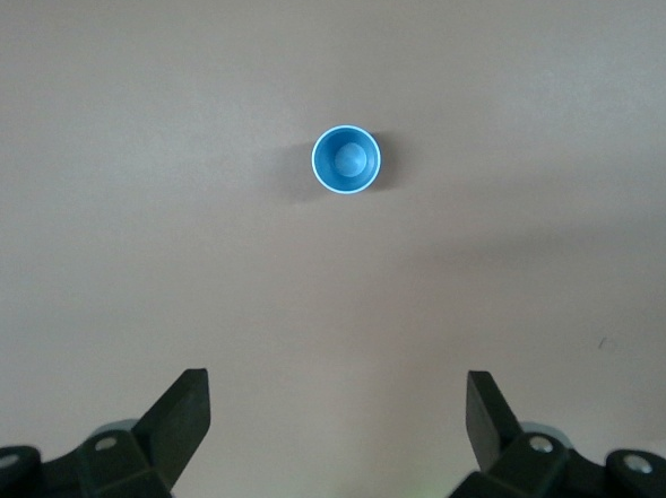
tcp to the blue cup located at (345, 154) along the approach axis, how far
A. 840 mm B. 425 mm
B
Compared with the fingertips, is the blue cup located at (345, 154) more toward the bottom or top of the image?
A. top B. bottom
A
